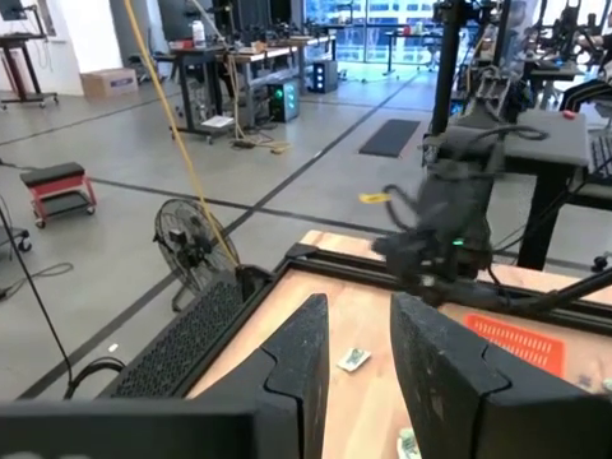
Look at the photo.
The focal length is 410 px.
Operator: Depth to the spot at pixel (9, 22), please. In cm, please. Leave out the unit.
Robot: 548.0
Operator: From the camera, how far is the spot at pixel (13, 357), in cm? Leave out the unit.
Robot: 191.6
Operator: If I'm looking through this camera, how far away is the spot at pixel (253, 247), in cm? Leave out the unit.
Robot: 275.8
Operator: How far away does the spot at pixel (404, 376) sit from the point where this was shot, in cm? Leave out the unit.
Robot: 9.2
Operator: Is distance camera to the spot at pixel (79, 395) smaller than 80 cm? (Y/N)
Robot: N
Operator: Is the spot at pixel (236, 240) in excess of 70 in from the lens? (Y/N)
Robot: Y
